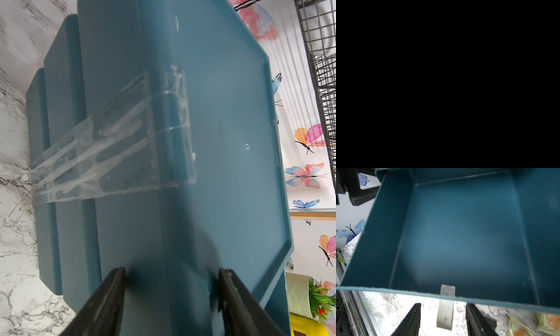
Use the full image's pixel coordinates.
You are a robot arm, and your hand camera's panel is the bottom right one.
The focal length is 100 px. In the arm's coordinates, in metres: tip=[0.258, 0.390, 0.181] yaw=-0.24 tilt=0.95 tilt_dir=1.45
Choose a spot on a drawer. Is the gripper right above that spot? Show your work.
Drawer: pixel (459, 235)
Going straight down, the gripper lands at: (441, 309)
Error right in the image: about 0.024 m
Error up in the image: about 0.087 m
Image right, in the arm's axes = (cos(yaw), sin(yaw)) = (cos(-0.24), sin(-0.24)) = (0.971, -0.238)
Image up, in the arm's axes = (-sin(yaw), cos(yaw)) = (0.238, 0.971)
Move = error right * image right + error up * image up = 0.024 * (0.971, -0.238) + 0.087 * (0.238, 0.971) = (0.044, 0.079) m
Target = tip + move = (0.258, 0.390) + (0.044, 0.079) = (0.302, 0.469) m
Distance to move = sqrt(0.044^2 + 0.079^2) = 0.090 m
Lined up (within 0.02 m)? 0.090 >= 0.02, so no
